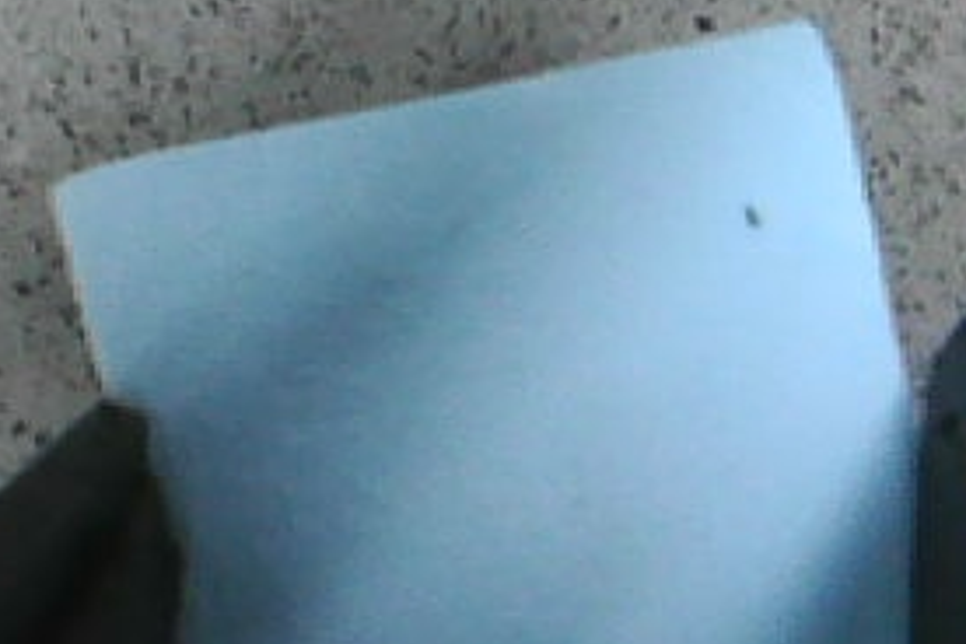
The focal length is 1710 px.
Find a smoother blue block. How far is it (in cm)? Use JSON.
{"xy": [519, 376], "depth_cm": 11.9}
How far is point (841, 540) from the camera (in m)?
0.120
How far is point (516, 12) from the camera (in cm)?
24.8
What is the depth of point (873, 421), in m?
0.122
